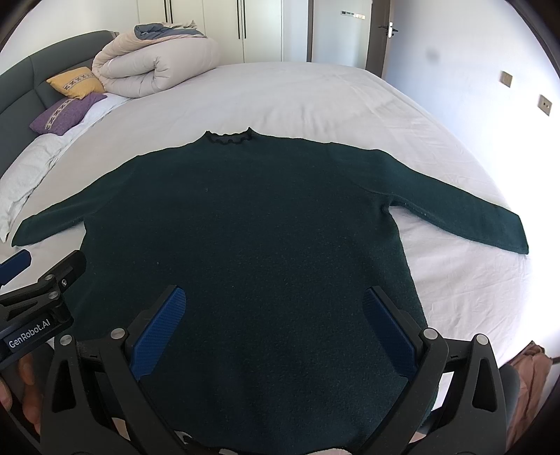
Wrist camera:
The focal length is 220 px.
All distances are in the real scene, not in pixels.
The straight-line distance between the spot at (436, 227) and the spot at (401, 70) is 1975 millimeters.
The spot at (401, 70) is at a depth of 1309 millimeters.
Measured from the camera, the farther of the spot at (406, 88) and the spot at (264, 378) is the spot at (406, 88).
